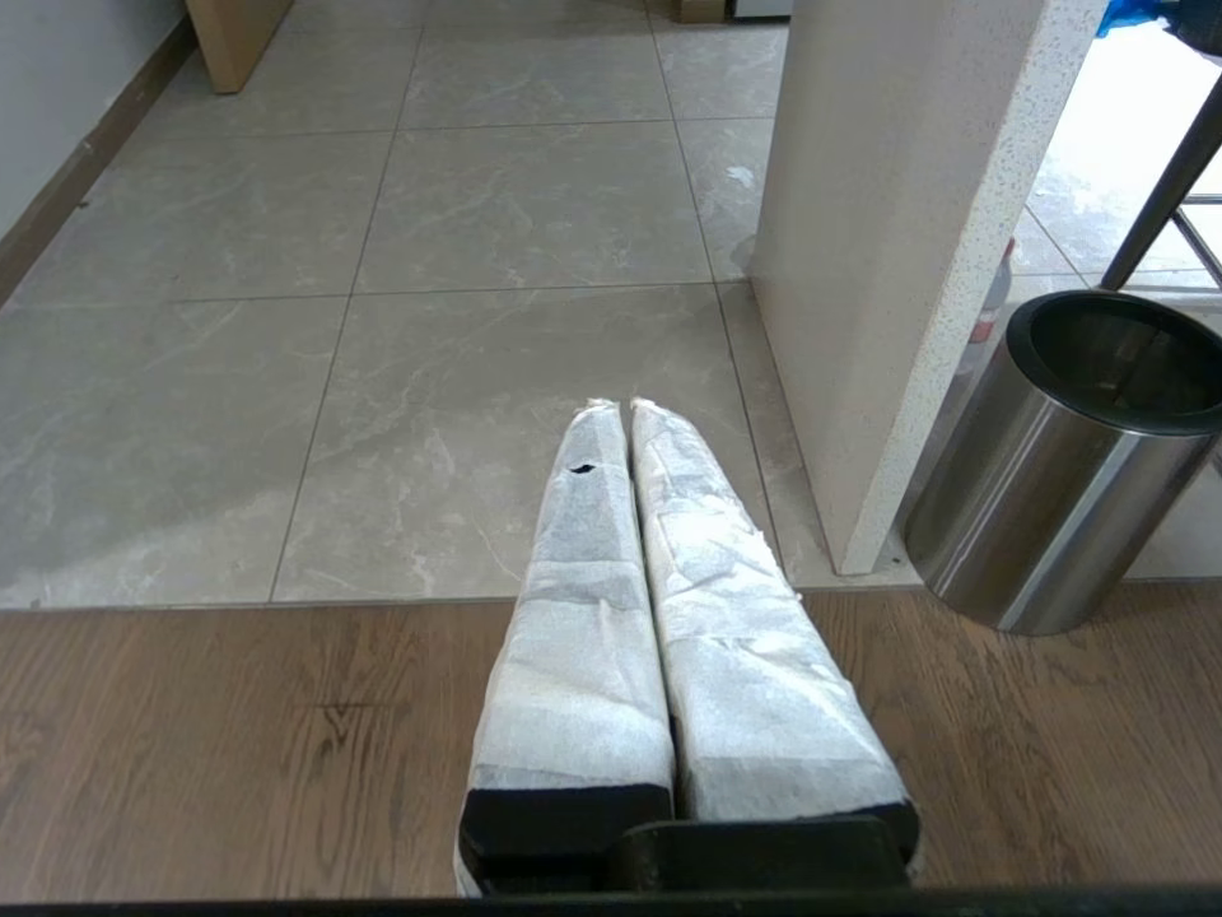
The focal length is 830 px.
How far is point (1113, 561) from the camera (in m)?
0.82
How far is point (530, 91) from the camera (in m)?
1.93
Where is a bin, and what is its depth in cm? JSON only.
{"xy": [1086, 456], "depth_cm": 73.7}
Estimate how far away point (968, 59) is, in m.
0.61
